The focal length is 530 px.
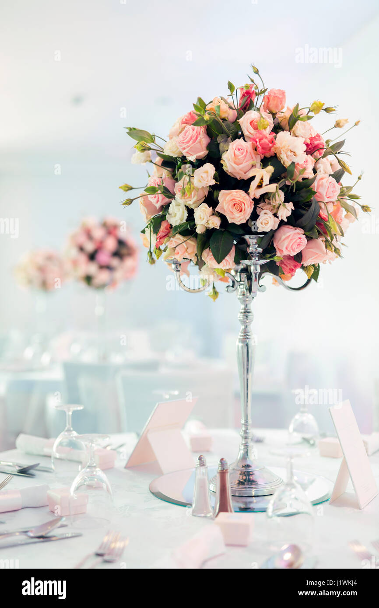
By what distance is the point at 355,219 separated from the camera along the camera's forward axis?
140 centimetres

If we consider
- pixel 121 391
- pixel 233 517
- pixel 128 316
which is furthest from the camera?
pixel 128 316

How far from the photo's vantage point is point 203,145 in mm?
1216

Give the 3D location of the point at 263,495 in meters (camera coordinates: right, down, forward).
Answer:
(0.18, 0.47, 1.29)

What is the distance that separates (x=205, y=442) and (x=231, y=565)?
90 cm

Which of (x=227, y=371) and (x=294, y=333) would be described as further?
(x=294, y=333)

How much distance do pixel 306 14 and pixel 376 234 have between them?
1.61 metres

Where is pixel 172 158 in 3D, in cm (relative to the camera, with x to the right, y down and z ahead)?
(-4, -36, 131)

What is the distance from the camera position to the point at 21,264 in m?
5.61

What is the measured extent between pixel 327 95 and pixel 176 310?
516cm

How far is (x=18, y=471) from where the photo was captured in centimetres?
154

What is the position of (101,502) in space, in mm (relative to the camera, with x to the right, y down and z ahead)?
(-209, 473, 1263)

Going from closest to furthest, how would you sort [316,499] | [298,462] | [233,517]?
[233,517] → [316,499] → [298,462]

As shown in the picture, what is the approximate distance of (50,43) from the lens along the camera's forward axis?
170 inches

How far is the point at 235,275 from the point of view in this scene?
53.8 inches

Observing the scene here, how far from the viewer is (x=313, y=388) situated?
4551 mm

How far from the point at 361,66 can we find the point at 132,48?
1.83 m

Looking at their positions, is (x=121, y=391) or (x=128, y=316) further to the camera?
(x=128, y=316)

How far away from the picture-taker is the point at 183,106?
19.7 feet

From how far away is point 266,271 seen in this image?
1.35 meters

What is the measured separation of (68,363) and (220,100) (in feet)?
7.56

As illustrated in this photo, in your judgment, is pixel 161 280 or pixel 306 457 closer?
pixel 306 457

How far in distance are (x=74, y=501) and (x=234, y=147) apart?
0.86 metres
